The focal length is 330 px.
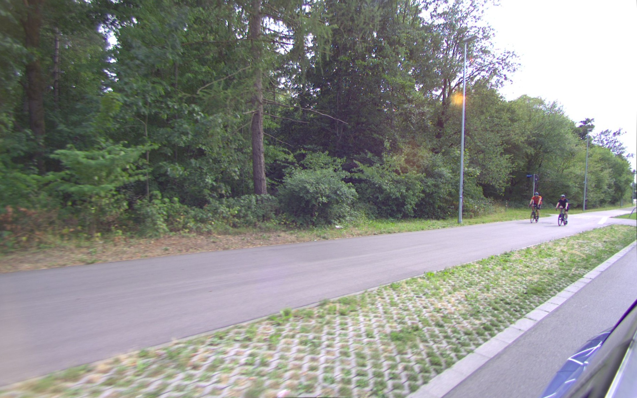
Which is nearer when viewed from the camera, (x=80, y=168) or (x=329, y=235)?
(x=80, y=168)

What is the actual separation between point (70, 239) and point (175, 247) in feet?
7.13

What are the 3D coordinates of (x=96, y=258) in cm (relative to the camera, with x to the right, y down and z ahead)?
(-409, 114, 617)

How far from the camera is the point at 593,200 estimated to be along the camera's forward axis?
41552mm

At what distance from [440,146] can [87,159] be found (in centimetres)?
2361

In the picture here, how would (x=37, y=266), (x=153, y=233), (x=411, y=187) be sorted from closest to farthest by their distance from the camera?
(x=37, y=266)
(x=153, y=233)
(x=411, y=187)

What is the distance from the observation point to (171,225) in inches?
343

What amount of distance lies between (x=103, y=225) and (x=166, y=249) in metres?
2.23

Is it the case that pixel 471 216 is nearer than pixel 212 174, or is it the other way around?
pixel 212 174

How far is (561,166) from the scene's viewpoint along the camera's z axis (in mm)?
37662

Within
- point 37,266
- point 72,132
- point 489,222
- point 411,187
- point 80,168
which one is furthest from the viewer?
point 489,222

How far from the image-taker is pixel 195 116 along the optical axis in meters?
9.68

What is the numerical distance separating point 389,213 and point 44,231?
1204 cm

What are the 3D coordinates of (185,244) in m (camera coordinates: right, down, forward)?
(-2.99, 1.11, 7.63)

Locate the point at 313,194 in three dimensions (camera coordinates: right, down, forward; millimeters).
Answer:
(-37, -25, 10807)

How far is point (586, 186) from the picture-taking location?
37847 millimetres

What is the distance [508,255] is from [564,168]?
33510 millimetres

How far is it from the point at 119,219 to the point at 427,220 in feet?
41.4

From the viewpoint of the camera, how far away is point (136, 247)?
7.11 metres

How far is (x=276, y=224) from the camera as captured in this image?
33.3 feet

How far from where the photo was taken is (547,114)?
120ft

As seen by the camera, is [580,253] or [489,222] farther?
[489,222]

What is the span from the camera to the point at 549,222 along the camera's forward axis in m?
18.8
